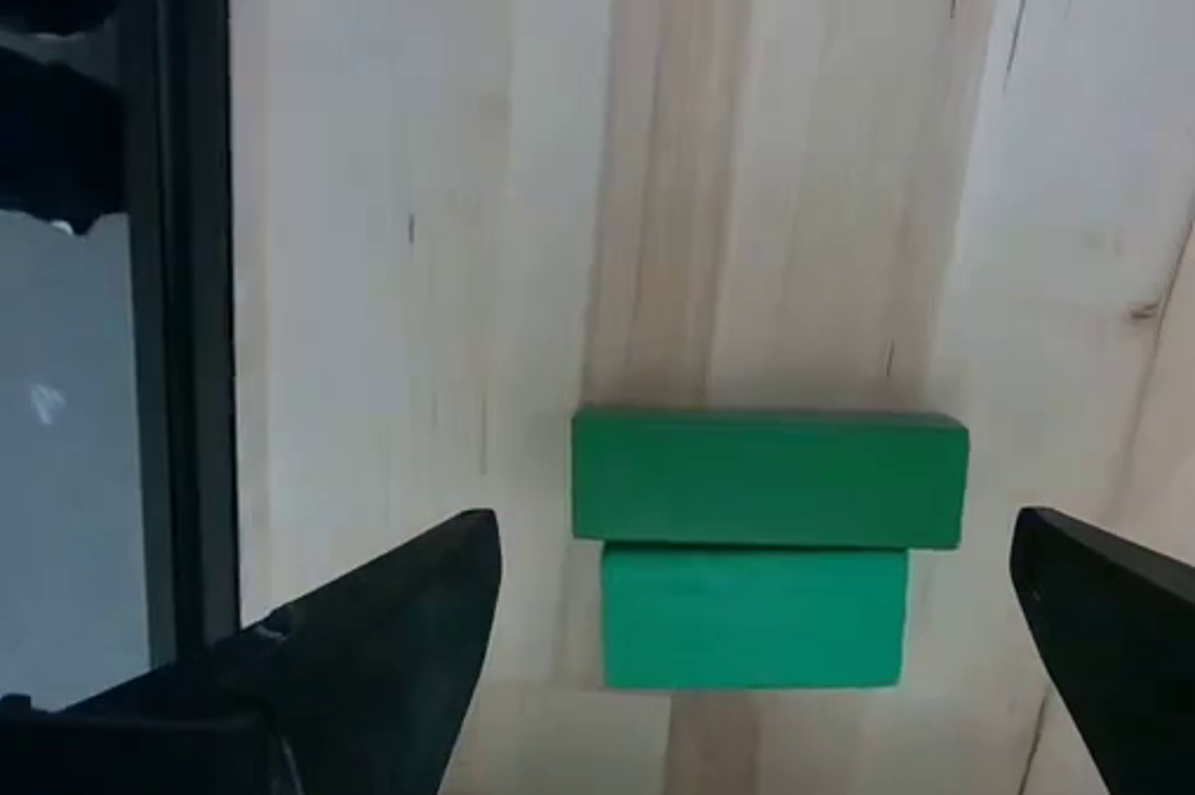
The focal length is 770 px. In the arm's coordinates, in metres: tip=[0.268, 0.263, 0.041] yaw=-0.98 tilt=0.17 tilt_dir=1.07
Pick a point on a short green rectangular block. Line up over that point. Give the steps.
Short green rectangular block: at (768, 480)
Spot straight below the gripper: (772, 475)
Gap right in the image ≈ -0.001 m
Gap up in the image ≈ -0.001 m
Image right, in the arm's axes = (cos(yaw), sin(yaw)) = (cos(-0.98), sin(-0.98)) = (0.557, -0.830)
Image up, in the arm's axes = (-sin(yaw), cos(yaw)) = (0.830, 0.557)
Move = gap right × image right + gap up × image up = -0.001 × (0.557, -0.830) + (-0.001) × (0.830, 0.557) = (-0.001, 0.000) m
New position = tip + move = (0.268, 0.263) + (-0.001, 0.000) = (0.267, 0.263) m
Length of the move = √((-0.001)² + 0.000²) = 0.001 m
Lined up before moving (within 0.02 m)? 0.001 < 0.02, so yes
